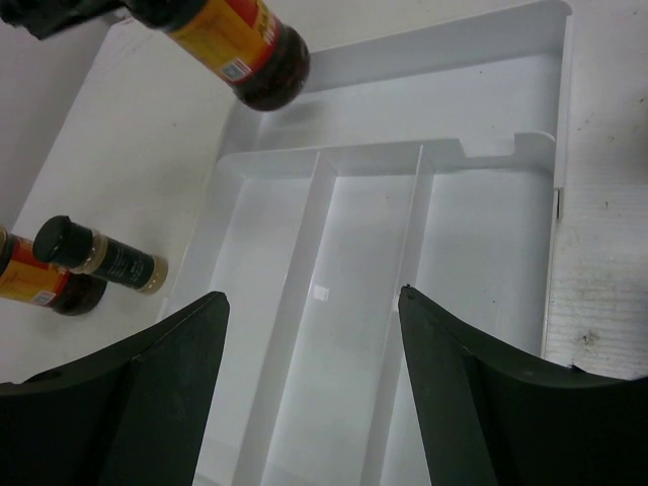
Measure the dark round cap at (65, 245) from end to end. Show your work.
Real size ≈ 4.2 cm
Endpoints: (39, 232), (87, 256)
Size in pixels = √((87 - 39)² + (256 - 232)²) = 54 px
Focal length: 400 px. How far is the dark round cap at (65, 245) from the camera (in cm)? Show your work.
Depth = focal length · real size / size in pixels = 400 · 4.2 / 54 = 31.1 cm
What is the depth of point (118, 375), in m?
0.074
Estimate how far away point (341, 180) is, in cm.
32.2
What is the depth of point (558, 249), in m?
0.234
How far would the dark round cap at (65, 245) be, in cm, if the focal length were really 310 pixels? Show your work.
Depth = focal length · real size / size in pixels = 310 · 4.2 / 54 = 24.1 cm
